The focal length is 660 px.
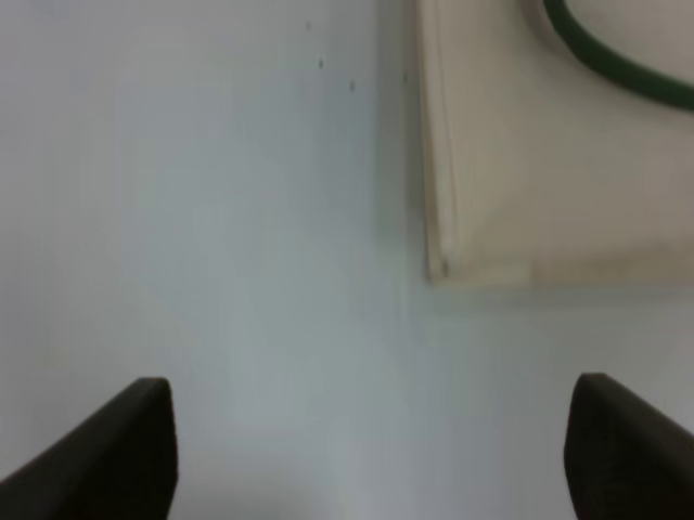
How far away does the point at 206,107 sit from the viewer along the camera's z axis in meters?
0.42

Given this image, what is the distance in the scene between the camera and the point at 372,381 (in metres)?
0.40

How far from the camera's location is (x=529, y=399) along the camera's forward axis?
1.311ft

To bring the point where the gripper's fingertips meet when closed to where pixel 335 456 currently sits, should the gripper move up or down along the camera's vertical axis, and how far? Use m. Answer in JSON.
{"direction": "down", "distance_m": 0.085}

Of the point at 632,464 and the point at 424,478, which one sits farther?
the point at 424,478

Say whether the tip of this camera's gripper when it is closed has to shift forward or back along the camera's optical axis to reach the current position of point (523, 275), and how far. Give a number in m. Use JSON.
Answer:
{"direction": "forward", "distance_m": 0.245}

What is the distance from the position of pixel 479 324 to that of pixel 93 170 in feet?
0.84

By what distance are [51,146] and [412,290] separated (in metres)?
0.24

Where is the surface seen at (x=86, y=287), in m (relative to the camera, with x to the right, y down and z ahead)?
(-0.162, 0.014, 0.404)

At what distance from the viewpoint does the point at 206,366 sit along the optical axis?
39.9cm

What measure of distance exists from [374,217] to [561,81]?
0.13 m

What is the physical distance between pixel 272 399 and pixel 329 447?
45mm

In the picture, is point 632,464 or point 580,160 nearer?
point 632,464

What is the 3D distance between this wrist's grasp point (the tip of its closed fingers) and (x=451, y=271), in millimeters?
237

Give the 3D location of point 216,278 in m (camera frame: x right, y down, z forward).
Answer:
(-0.084, 0.009, 0.405)

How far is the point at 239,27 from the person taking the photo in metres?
0.42

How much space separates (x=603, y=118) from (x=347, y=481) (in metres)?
0.26

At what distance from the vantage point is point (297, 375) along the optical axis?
39.9 cm

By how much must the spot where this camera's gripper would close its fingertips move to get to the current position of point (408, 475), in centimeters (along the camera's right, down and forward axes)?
(3.0, 9.6, 27.1)

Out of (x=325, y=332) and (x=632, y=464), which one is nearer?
(x=632, y=464)

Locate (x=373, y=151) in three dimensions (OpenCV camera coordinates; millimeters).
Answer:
(13, -71, 415)

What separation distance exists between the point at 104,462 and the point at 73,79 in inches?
15.08

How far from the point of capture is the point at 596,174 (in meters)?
0.37

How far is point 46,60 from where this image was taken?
1.378ft

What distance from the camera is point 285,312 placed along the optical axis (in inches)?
15.88
